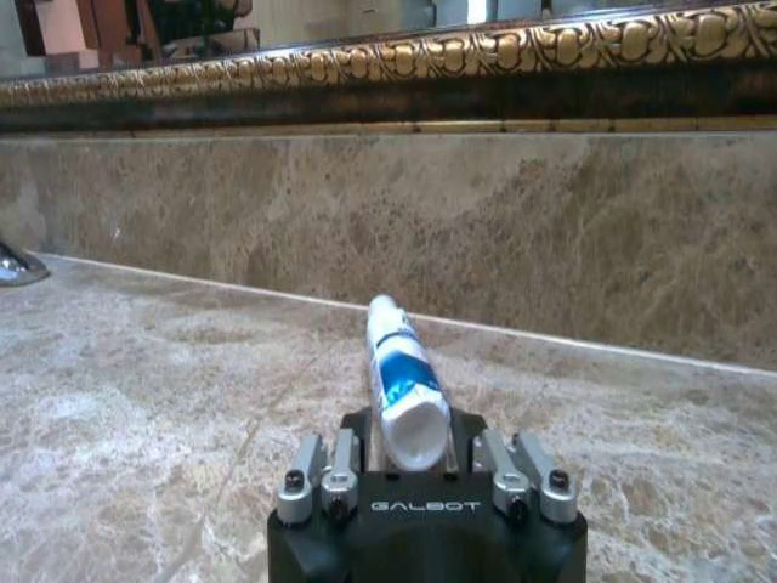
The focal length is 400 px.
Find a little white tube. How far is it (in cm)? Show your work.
Location: (401, 377)
Endpoints: (372, 388), (437, 376)
Size in the image = √((437 − 372)² + (388 − 376)²) = 66 px
Physical size ≈ 3.9 cm
Depth = focal length × physical size / size in the image = 400 × 3.9 / 66 = 23.6 cm
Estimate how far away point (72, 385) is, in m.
0.30
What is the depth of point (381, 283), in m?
0.37
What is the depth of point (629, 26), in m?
0.25
